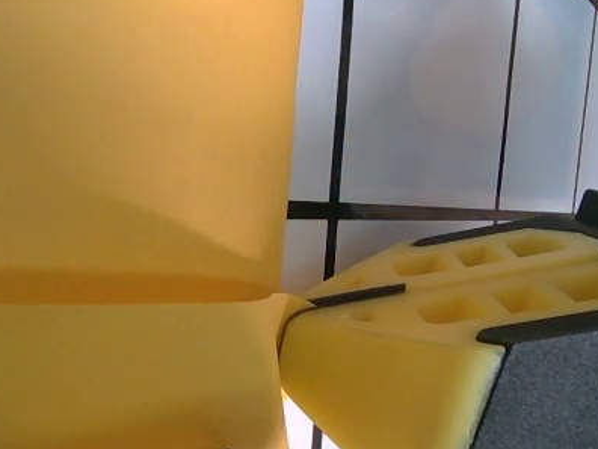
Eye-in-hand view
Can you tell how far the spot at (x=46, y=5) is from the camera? 8.2 cm
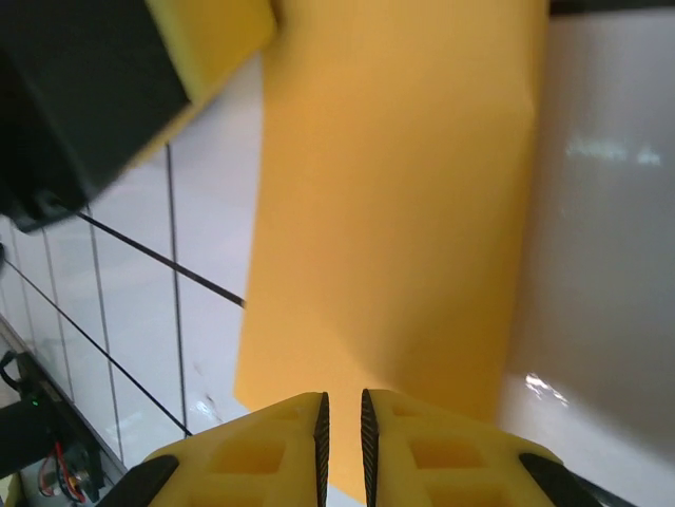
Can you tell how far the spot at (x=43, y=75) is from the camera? 8.8 cm
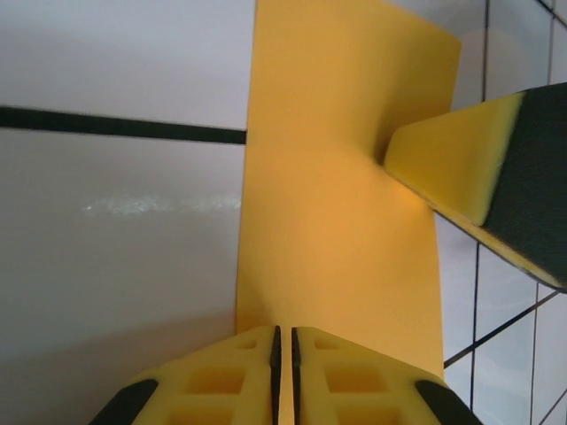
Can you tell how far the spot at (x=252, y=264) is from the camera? 9.7 cm
